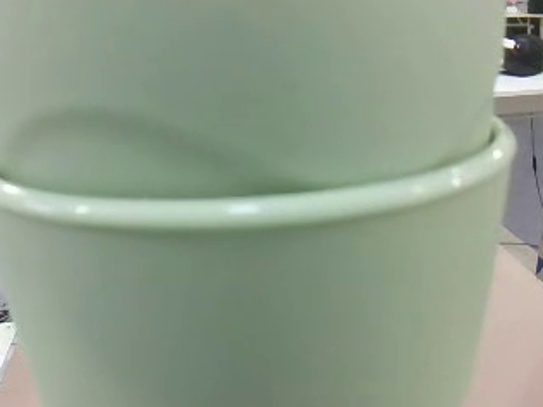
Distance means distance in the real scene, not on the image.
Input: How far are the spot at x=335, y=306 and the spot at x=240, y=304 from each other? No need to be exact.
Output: 1 centimetre
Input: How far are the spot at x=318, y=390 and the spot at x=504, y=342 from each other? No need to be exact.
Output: 56 centimetres
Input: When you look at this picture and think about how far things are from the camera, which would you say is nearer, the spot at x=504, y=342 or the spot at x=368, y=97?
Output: the spot at x=368, y=97
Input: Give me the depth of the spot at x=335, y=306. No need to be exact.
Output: 6 centimetres
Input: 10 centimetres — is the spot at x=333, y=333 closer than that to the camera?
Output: yes
